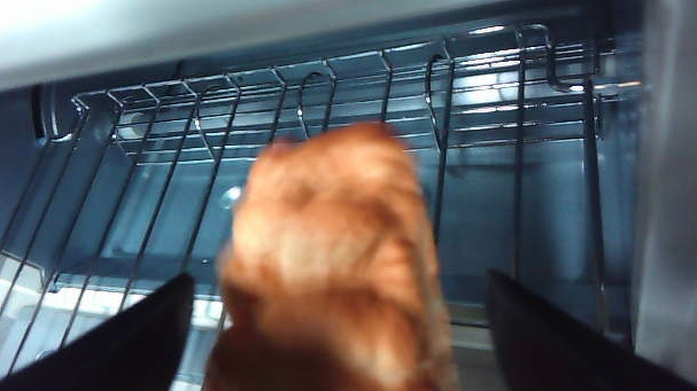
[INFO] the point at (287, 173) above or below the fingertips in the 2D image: above
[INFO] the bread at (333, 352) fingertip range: 0.9 inches
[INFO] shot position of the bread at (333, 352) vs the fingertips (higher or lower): lower
